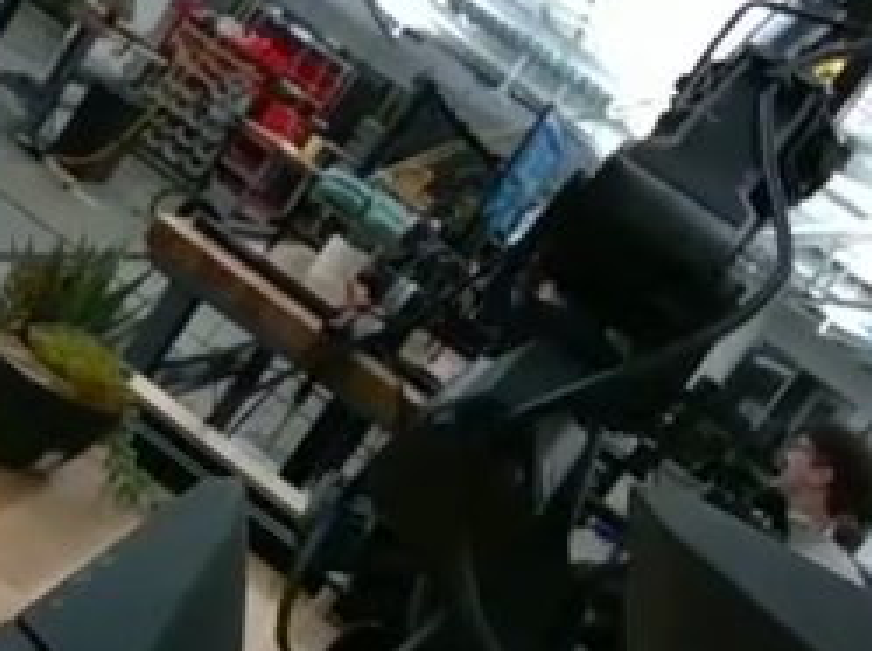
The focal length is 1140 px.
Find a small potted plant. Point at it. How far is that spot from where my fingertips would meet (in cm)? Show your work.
Where the fingertips would meet: at (455, 540), depth ≈ 11.0 cm
Small potted plant: at (43, 379), depth ≈ 62.7 cm
Ahead = object depth - fingertip depth = 62.7 - 11.0 = 51.7 cm
Right of the fingertips ≈ -18.0 cm
Down from the fingertips ≈ 0.2 cm
Total distance = √(ahead² + right² + down²) = √(51.7² + (-18.0)² + 0.2²) = 54.7 cm
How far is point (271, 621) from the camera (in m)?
0.688
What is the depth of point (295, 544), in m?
0.782
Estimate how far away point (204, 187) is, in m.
4.901
